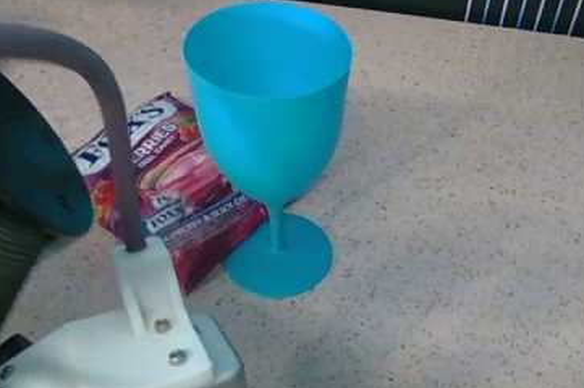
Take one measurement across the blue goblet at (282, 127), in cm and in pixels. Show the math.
True size: about 18.1 cm
Edge pixels: (258, 4), (313, 285)
Size in pixels = sqrt((313 - 258)^2 + (285 - 4)^2) = 286 px
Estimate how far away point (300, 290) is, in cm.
42.1
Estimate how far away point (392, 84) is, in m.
0.577
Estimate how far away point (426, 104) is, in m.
0.563
